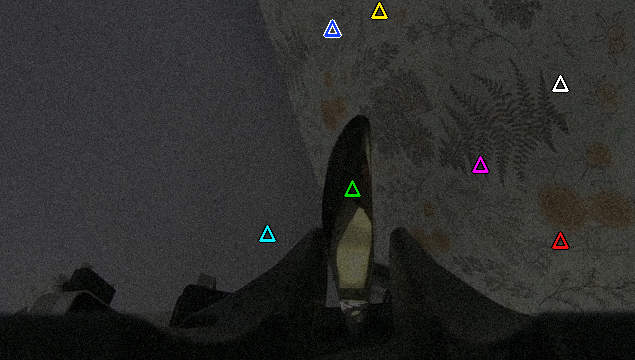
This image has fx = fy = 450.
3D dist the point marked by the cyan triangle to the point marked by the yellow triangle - 443 millimeters
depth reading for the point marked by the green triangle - 132 millimeters
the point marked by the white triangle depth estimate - 293 millimeters
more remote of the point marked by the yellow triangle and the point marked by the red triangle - the point marked by the yellow triangle
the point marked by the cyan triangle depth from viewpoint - 774 millimeters
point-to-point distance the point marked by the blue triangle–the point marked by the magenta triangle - 257 millimeters
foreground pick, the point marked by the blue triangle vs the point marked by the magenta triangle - the point marked by the magenta triangle
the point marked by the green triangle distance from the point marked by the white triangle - 234 millimeters
